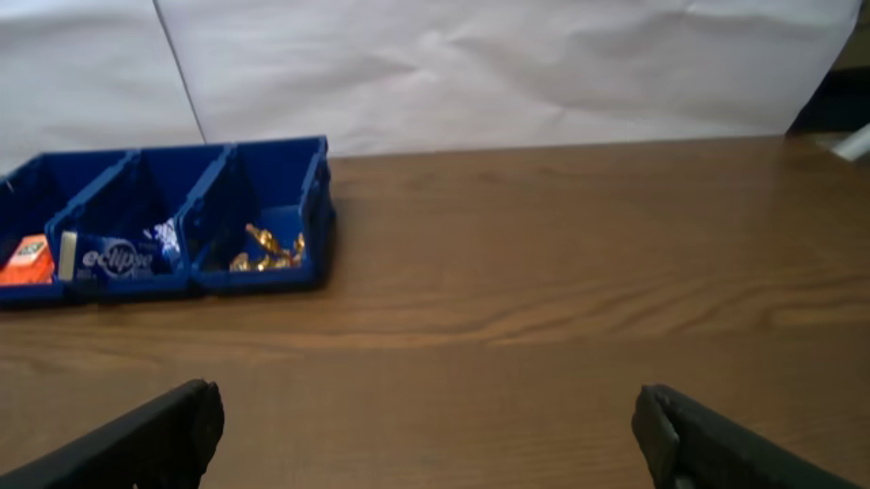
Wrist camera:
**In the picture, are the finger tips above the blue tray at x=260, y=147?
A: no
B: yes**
A

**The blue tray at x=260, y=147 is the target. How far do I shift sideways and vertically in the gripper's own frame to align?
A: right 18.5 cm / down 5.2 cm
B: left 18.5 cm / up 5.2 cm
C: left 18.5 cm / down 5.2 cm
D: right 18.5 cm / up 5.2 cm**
C

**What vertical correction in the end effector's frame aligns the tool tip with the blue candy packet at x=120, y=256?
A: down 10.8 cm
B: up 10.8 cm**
A

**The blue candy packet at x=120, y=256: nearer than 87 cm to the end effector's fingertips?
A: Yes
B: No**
A

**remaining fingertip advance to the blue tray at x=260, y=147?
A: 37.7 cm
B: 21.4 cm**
A

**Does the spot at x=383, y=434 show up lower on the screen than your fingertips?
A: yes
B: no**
A

